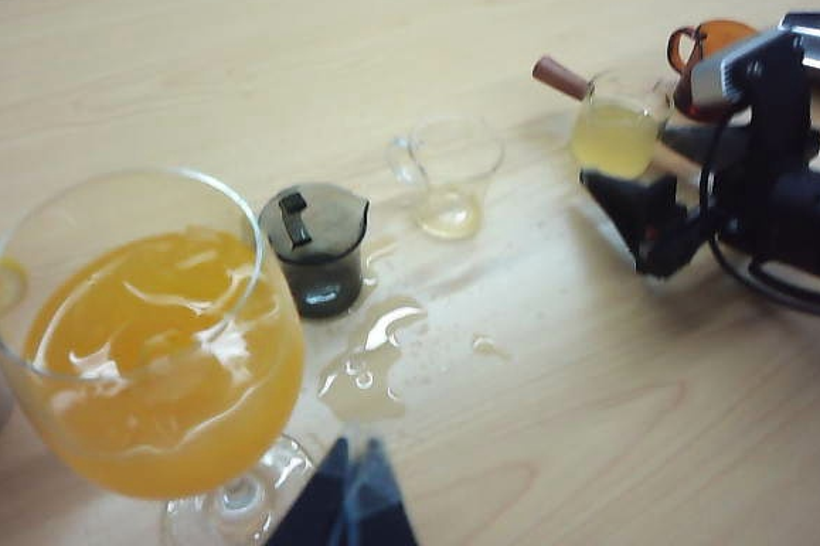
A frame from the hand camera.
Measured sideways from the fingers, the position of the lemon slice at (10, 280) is 3.6 inches left.
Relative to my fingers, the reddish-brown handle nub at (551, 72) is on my right.
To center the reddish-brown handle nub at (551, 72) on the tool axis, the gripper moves 4.2 inches right and 2.5 inches down.
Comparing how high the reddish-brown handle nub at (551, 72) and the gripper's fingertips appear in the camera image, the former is higher.
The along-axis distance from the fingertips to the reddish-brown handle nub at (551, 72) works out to 15.9 inches.
